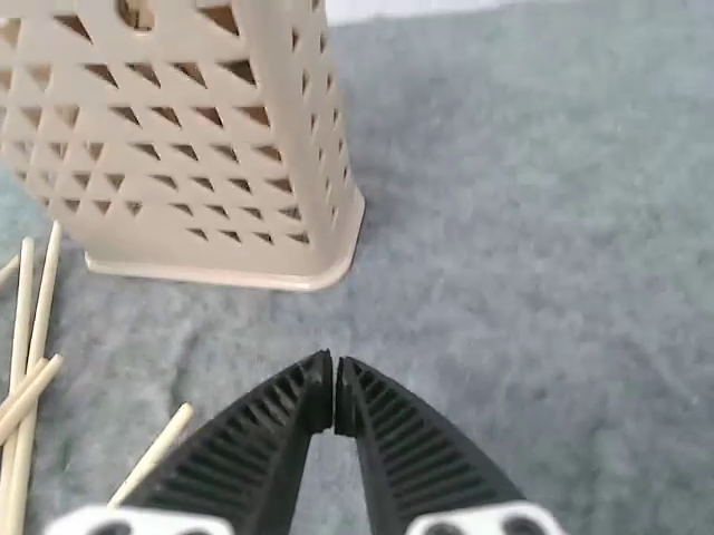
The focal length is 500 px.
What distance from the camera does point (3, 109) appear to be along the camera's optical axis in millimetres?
174

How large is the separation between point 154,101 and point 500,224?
0.519ft

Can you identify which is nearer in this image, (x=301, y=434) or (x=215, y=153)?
(x=301, y=434)

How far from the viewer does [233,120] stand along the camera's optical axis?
0.167 m

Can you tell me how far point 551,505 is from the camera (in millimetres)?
170

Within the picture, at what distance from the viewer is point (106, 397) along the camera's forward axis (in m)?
0.213

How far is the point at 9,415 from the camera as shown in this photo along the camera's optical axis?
20.7 centimetres

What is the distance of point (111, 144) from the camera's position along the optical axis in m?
0.181

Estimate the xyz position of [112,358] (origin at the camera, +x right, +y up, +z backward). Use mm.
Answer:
(-114, -40, -224)

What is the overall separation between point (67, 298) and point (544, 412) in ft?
0.738

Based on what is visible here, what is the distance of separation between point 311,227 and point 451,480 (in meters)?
0.137

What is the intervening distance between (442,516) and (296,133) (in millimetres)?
133

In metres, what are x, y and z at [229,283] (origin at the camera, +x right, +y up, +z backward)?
(-0.066, -0.007, -0.239)

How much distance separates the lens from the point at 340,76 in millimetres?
336

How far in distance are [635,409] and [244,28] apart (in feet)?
0.600

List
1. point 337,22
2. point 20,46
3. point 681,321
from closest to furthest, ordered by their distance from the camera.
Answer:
point 20,46 < point 681,321 < point 337,22

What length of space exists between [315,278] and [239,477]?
0.492 ft

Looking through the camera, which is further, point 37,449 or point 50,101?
point 37,449

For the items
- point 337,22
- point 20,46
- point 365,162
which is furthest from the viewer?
point 337,22

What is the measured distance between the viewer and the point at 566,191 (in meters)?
0.251

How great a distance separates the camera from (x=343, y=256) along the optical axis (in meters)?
0.238

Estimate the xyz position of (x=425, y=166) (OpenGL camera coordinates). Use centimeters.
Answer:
(3.1, 5.6, -27.4)

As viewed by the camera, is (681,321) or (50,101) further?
(681,321)
